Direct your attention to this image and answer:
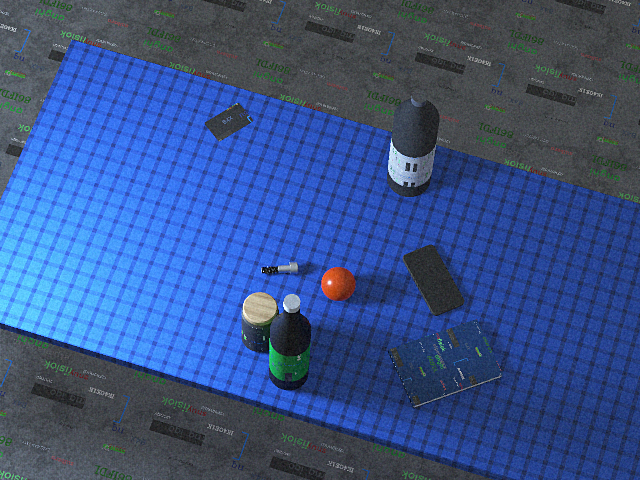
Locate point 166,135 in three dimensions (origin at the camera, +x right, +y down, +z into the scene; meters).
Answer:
(-0.310, -0.211, 4.662)

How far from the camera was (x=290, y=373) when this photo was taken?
170.69 inches

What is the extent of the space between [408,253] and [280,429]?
82.4 centimetres

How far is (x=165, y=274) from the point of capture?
177.65 inches

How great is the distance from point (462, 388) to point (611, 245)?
0.443m

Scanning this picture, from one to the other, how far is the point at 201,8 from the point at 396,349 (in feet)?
5.210

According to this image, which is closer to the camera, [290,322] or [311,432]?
[290,322]

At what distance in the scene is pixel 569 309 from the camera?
14.778ft

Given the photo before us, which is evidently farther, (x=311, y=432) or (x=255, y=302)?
(x=311, y=432)

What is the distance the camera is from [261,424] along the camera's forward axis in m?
5.217

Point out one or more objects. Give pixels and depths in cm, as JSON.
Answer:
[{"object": "jar", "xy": [258, 321], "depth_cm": 432.7}, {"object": "book", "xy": [445, 363], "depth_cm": 442.7}]

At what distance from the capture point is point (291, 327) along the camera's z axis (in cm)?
420.8

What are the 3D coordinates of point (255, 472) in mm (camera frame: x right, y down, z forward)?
(-144, 519, 5161)

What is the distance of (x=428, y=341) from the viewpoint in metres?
4.448

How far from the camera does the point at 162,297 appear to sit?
4.488 m

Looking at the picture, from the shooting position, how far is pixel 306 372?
14.360ft

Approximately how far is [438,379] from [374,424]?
0.153 m
